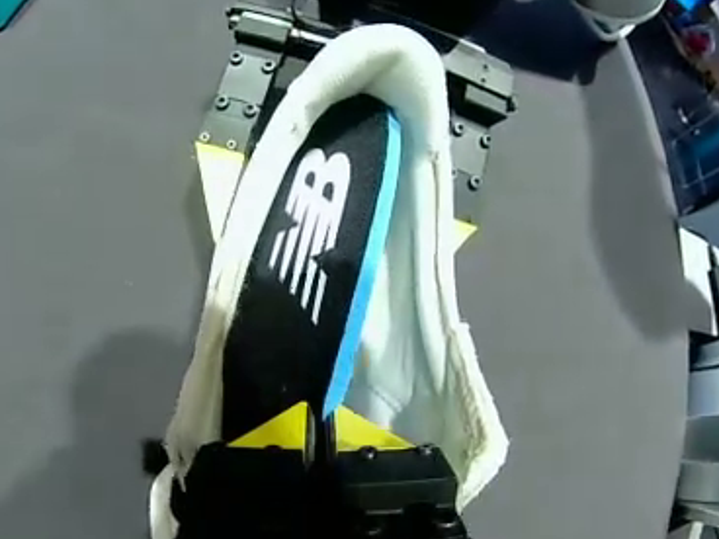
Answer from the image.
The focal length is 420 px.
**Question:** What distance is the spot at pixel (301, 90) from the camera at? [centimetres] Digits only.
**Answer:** 10.8

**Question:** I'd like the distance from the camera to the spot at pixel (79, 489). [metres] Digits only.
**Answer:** 0.146

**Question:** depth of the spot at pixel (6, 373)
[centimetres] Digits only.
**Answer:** 14.7

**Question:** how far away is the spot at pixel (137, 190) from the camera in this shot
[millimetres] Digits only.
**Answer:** 191

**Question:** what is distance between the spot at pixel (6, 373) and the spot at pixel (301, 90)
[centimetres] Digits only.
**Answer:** 19.6

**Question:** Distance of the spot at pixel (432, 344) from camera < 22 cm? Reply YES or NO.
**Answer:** YES

